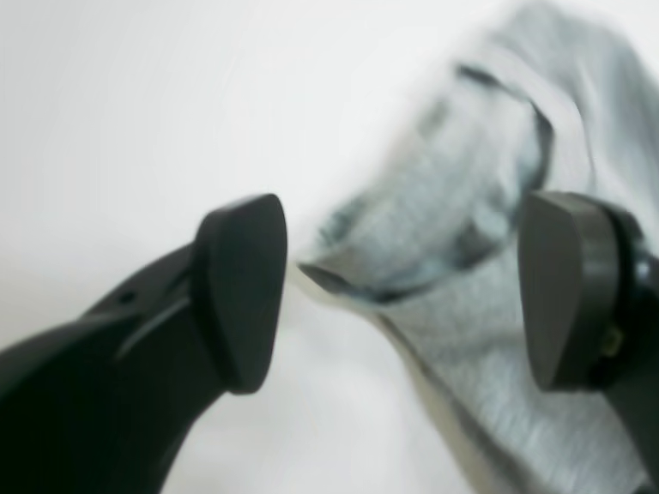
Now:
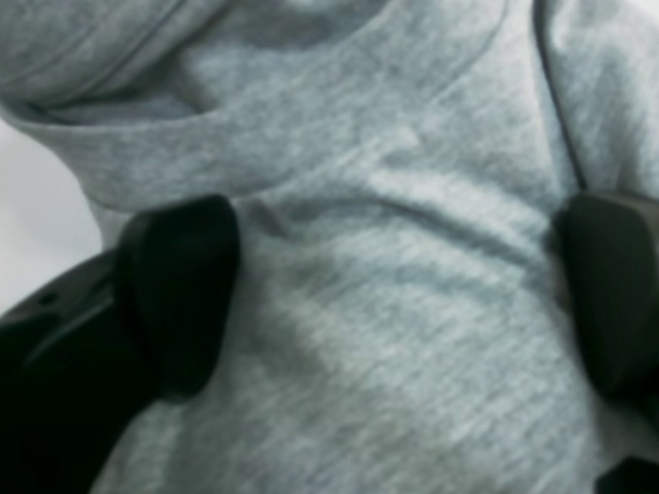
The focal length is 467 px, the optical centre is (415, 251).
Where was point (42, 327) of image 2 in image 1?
on the gripper
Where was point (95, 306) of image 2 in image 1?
on the gripper
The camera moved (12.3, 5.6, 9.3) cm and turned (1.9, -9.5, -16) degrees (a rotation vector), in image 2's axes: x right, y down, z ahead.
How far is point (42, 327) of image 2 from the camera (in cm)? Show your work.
Same point in image 1: it moves with the camera, so can't triangulate
Estimated depth ≈ 6.1 cm
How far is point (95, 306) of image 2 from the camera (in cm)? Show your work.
Same point in image 1: it moves with the camera, so can't triangulate
Estimated depth ≈ 6.7 cm
